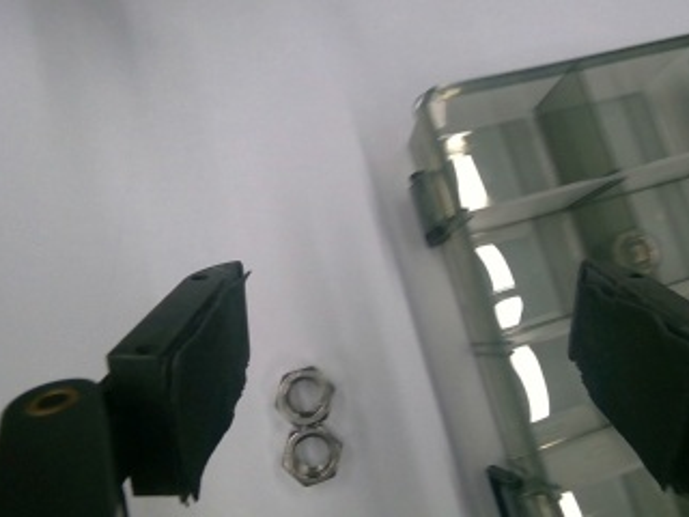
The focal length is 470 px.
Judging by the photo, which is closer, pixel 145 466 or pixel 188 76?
pixel 145 466

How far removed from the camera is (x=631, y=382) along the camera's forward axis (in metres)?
0.077

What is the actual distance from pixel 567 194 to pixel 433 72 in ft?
0.290

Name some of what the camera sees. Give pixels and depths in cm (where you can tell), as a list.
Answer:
- box (644,162)
- nuts (308,425): 18.1 cm

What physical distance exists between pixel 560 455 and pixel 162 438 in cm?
16.7

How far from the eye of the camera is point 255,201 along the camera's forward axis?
20.4 centimetres

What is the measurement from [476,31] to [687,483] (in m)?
0.214

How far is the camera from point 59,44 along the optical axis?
0.211 meters

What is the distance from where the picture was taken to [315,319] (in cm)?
19.6

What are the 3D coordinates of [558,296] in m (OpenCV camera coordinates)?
(0.094, 0.017, 0.201)

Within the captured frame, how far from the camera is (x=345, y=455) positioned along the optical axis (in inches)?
7.38

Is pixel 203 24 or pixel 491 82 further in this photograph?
pixel 203 24

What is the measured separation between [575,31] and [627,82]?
40mm

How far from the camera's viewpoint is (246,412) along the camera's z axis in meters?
0.189

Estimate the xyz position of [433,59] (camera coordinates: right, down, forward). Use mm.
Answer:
(43, -95, 220)

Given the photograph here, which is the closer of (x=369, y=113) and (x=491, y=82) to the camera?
(x=491, y=82)

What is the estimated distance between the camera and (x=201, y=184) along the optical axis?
0.204 m

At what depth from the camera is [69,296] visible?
19.3 centimetres
